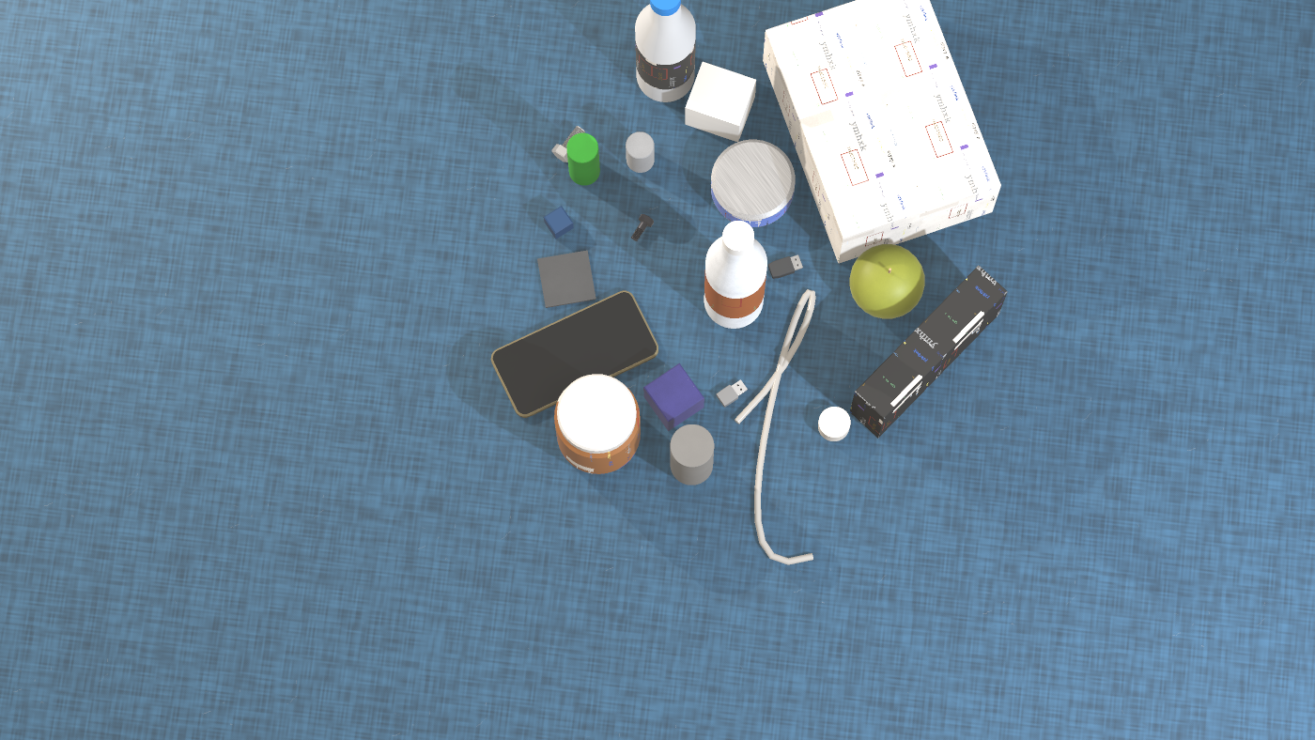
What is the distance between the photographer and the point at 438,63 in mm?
3340

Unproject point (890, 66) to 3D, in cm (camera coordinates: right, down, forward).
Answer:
(23.3, -30.3, 323.9)

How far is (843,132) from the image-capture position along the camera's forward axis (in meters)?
3.222

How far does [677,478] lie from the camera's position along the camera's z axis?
3.225 m

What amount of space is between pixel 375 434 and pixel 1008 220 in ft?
2.220

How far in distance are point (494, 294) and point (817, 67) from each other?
398 mm

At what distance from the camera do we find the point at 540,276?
3282mm

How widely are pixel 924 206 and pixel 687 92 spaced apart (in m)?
0.292

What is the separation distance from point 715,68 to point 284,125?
0.446 meters

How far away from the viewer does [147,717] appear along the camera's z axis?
10.427ft

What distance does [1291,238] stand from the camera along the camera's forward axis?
10.800 feet

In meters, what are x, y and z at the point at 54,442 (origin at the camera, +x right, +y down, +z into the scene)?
(-0.603, 0.073, 3.245)

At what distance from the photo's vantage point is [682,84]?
329.0cm

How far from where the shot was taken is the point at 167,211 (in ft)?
10.835
